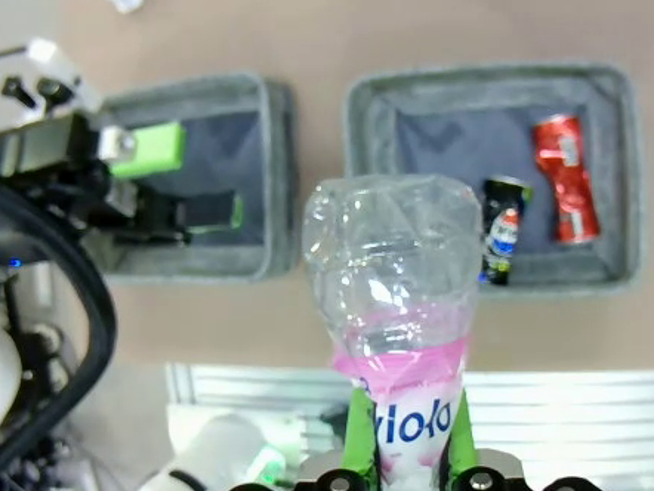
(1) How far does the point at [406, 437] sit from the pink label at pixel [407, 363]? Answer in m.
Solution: The actual distance between the pink label at pixel [407, 363] and the point at [406, 437] is close to 0.018m.
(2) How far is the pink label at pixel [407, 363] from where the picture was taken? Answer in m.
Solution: The pink label at pixel [407, 363] has a depth from the camera of 0.118m.
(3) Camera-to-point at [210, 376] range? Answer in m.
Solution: As far as I can tell, the point at [210, 376] is 0.856m from the camera.
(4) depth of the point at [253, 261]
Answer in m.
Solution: The distance from the camera to the point at [253, 261] is 0.631m.
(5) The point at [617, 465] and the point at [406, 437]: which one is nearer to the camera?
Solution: Comparing how far the point at [617, 465] and the point at [406, 437] are from the camera, the nearer is the point at [406, 437].
